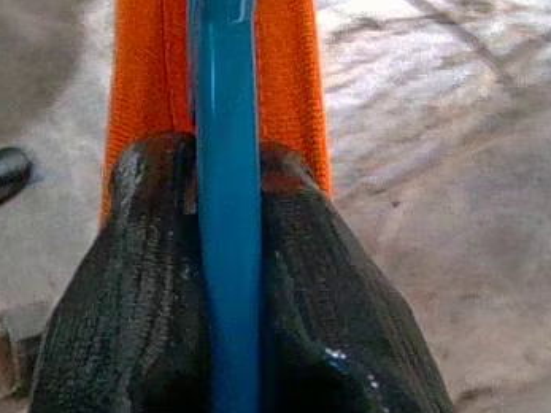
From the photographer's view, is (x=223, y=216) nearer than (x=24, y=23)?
Yes

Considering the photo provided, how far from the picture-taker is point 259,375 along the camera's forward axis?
0.066m

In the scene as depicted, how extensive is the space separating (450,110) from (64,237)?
59.1cm

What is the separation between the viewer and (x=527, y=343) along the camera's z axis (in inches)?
35.73

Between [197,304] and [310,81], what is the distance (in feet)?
0.219

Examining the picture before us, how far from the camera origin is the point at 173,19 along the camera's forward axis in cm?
11.0

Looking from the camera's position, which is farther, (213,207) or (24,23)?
(24,23)

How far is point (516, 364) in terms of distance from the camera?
0.896 m

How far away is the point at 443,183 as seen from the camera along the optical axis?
3.144 feet

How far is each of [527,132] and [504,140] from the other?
0.136ft

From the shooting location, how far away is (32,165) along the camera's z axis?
847 mm

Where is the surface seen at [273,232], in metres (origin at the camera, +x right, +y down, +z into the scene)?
(0.000, 0.003, 0.071)

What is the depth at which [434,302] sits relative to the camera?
0.901m

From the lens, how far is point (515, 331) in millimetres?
910

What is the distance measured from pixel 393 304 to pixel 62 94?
2.965 ft

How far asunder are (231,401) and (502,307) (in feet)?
2.989

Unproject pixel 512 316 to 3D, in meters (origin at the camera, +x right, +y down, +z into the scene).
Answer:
(0.309, 0.144, 0.914)

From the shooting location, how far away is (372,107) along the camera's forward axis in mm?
976

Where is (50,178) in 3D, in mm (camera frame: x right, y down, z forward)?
(-307, -37, 853)
